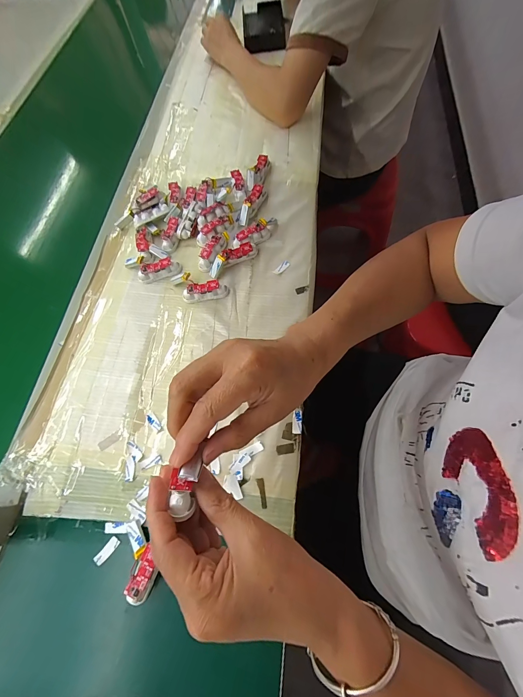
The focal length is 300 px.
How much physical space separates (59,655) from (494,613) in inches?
14.71

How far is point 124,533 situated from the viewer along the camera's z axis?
0.313 meters

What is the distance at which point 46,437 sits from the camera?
0.355 metres

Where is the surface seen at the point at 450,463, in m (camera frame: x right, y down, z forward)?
(0.168, 0.103, 0.266)

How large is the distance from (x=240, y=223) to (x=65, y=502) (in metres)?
0.431

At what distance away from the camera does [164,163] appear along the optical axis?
0.535 meters

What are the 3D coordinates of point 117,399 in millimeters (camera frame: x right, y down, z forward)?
(-179, 63, 370)

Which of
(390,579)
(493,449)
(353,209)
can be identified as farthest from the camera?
(353,209)

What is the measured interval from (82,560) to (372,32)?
0.861m

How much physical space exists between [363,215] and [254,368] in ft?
2.908

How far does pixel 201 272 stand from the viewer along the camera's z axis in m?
0.437

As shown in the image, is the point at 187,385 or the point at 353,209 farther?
the point at 353,209

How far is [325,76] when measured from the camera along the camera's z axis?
61.6 centimetres

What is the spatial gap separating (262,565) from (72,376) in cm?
33.1

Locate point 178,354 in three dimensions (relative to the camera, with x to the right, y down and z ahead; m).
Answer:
(-0.108, 0.007, 0.389)

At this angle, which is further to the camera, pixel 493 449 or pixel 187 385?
pixel 493 449

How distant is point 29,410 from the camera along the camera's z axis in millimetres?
371

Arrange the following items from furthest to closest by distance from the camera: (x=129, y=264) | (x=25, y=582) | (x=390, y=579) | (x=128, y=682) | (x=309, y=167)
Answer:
(x=309, y=167), (x=129, y=264), (x=390, y=579), (x=25, y=582), (x=128, y=682)

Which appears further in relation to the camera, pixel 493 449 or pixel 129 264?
pixel 129 264

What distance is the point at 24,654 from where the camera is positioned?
0.281m

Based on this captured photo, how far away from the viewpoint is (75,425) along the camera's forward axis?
361mm

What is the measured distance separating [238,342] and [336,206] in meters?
0.798

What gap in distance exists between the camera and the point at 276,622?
0.569 feet
